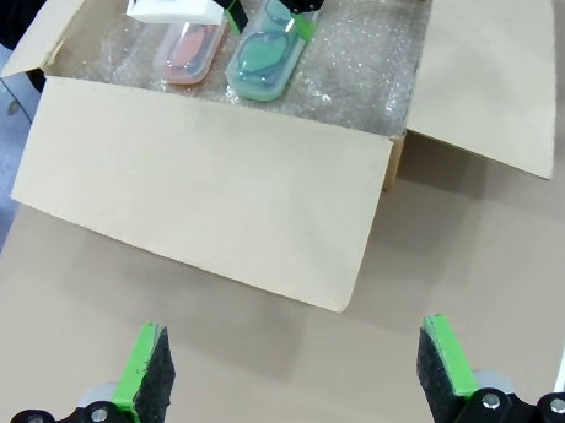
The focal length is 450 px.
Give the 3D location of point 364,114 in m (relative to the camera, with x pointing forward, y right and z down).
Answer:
(0.421, 0.079, -0.094)

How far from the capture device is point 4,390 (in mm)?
399

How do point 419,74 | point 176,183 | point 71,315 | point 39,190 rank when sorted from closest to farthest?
point 419,74 → point 176,183 → point 39,190 → point 71,315

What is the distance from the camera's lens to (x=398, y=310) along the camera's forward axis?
36.8 centimetres

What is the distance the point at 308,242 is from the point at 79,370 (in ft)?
0.898

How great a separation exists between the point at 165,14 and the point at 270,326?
10.73 inches

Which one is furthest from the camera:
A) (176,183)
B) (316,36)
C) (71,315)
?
(316,36)

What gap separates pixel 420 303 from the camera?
0.367 metres

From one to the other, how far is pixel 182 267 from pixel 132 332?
81mm

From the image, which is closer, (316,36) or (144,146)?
(144,146)

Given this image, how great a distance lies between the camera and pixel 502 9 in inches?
13.34

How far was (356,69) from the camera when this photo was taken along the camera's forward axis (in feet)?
1.448

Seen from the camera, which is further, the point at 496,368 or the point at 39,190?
the point at 39,190

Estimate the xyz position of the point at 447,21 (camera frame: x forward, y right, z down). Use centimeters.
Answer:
(33.2, 13.8, -15.9)

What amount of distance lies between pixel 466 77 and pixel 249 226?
0.662 feet

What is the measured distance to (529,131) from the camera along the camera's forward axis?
30.1 cm

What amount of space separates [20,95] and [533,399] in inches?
83.08

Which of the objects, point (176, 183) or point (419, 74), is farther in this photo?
point (176, 183)

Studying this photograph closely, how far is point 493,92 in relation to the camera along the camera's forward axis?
31.1 cm

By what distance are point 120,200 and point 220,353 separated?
0.159m

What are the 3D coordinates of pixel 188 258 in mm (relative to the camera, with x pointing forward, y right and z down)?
(330, -71, 35)

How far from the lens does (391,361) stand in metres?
0.355

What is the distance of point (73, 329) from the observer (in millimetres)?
410
